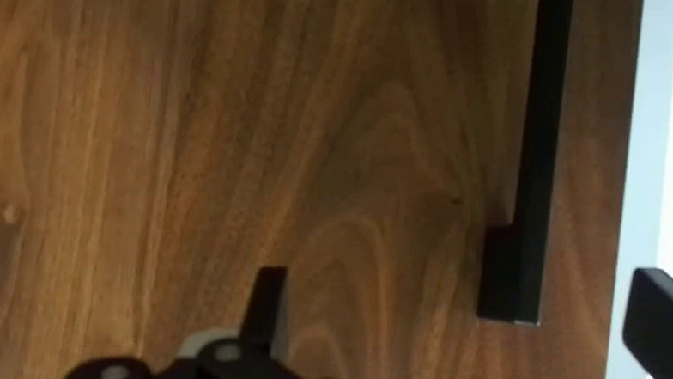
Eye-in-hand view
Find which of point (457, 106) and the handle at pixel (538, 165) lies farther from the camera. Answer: point (457, 106)
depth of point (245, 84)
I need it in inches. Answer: 8.9 in.
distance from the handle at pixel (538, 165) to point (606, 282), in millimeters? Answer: approx 65 mm
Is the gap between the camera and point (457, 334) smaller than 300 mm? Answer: yes
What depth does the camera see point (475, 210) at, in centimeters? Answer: Maybe 23.6 cm.
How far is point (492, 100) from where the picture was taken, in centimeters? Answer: Roughly 24.4 cm.
